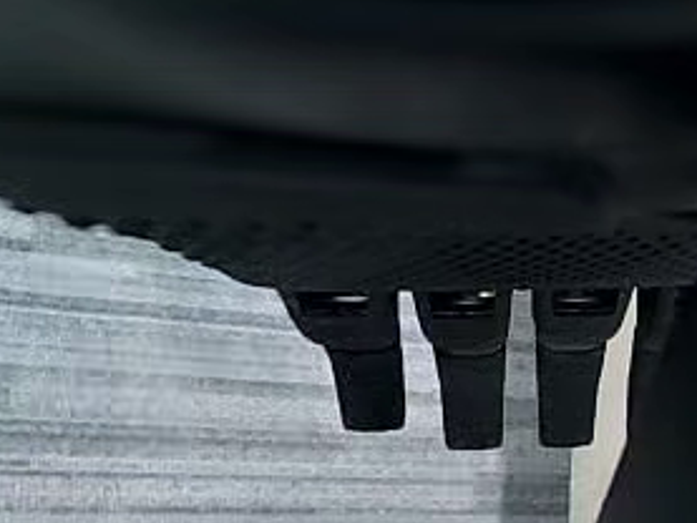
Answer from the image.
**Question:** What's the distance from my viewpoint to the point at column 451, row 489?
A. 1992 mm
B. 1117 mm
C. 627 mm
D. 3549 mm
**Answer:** C

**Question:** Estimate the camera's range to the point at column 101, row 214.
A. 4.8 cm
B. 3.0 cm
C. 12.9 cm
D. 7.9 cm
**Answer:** D

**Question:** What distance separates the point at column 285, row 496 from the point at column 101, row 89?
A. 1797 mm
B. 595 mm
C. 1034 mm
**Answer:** B

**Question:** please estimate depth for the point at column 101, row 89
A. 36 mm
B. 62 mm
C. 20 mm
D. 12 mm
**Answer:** B

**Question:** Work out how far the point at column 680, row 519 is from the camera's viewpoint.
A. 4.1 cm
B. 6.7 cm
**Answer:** B

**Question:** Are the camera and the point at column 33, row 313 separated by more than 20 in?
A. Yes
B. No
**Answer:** A

